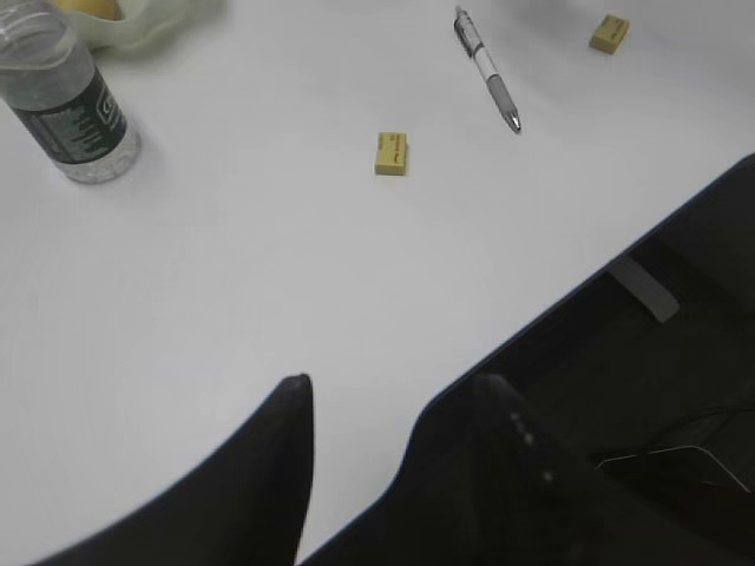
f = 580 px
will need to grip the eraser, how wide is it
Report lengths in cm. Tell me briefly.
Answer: The real width of the eraser is roughly 2 centimeters.
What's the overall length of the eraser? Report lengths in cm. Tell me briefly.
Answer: The maximum extent of the eraser is roughly 3 centimeters.
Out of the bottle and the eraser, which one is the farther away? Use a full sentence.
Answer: Seen from the camera, of the bottle and the eraser the further one is the eraser.
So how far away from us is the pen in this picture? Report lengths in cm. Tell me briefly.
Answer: From the lens, the pen is about 47 centimeters away.
